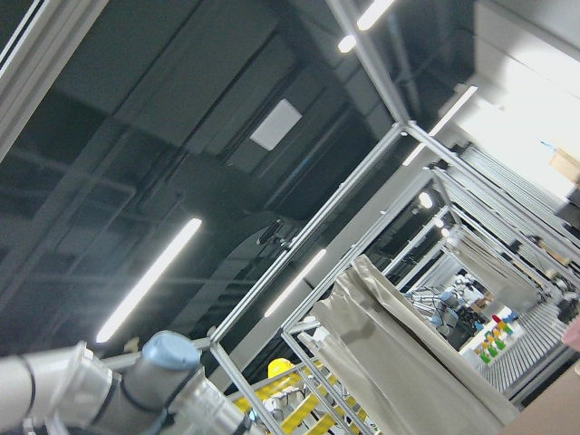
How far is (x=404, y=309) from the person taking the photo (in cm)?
120.5

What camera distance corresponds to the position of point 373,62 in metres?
1.263

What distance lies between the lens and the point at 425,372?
118.1 centimetres

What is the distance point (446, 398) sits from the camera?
45.03 inches

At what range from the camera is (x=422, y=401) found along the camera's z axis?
116.4 cm

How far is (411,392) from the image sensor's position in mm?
1181
